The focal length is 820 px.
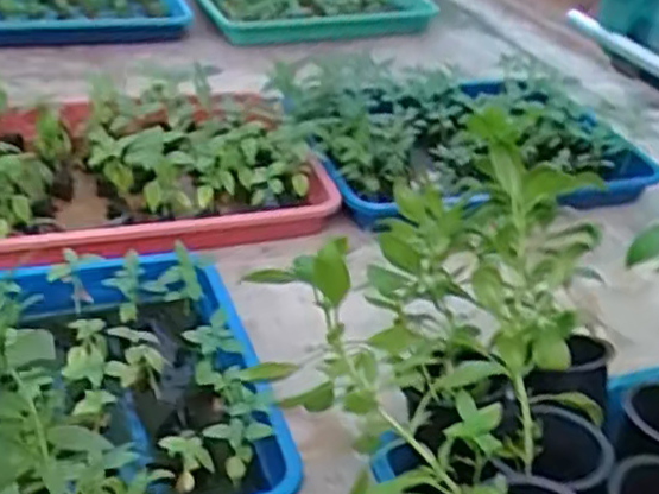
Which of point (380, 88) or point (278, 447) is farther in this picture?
point (380, 88)

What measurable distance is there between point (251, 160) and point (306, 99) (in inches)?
3.94

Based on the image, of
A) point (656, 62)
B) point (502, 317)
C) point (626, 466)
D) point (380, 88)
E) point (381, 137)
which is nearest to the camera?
point (626, 466)

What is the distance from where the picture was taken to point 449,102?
1047mm

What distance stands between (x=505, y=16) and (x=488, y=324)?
3.432 feet

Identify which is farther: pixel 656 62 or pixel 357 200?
pixel 656 62

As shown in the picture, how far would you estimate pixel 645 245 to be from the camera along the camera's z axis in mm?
583

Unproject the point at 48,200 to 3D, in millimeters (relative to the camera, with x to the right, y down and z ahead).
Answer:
(-305, -51, 894)

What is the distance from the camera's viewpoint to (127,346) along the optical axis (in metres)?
0.649

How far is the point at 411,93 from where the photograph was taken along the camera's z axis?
1.045m

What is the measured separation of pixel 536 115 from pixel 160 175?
492 mm

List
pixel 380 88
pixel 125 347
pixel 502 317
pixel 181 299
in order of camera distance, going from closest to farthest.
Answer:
pixel 502 317 < pixel 125 347 < pixel 181 299 < pixel 380 88

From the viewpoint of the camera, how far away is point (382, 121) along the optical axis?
92.7 centimetres

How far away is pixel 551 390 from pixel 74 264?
412 mm

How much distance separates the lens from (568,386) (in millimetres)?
551

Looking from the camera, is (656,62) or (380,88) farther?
(656,62)

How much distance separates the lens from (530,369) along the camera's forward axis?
0.533 meters

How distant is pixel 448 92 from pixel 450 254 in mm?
494

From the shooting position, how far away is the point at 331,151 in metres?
0.932

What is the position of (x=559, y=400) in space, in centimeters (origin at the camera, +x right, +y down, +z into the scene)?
(15.4, 10.3, 54.6)

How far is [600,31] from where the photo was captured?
153.4 cm

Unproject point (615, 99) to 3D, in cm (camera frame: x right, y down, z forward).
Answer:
(45.5, -23.5, 130.1)
